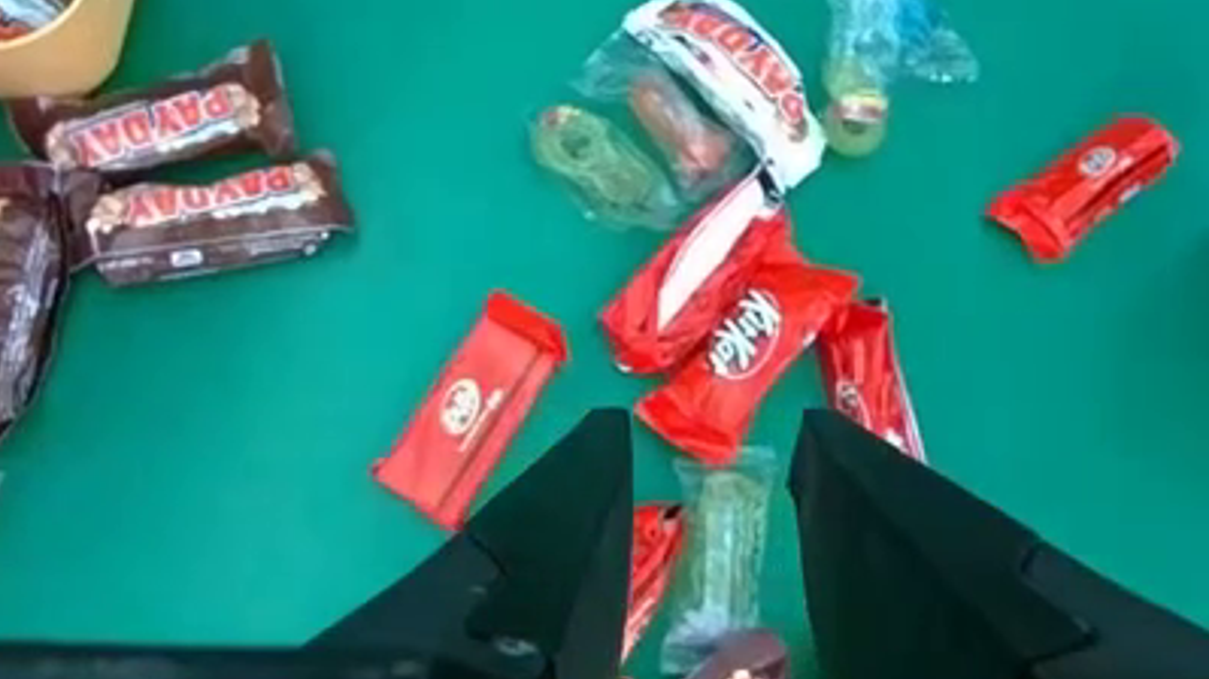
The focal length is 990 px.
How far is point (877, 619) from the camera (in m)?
0.08
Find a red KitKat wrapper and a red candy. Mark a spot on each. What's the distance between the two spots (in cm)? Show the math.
Red KitKat wrapper: at (1119, 159), depth ≈ 40.1 cm
Red candy: at (695, 410), depth ≈ 35.0 cm
Gap across the image ≈ 20.4 cm
Depth gap = 40.1 - 35.0 = 5.1 cm
Straight-line distance = √(gap across the image² + depth gap²) = √(20.4² + 5.1²) = 21.0 cm
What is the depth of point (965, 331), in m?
0.39
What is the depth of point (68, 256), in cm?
33.6
